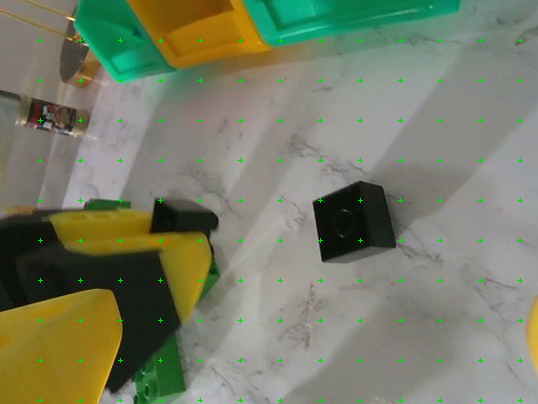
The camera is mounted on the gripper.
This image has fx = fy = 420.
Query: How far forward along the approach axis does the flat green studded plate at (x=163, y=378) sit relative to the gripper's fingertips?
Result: 12 cm.
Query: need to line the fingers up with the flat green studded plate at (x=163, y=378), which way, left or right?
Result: Left.
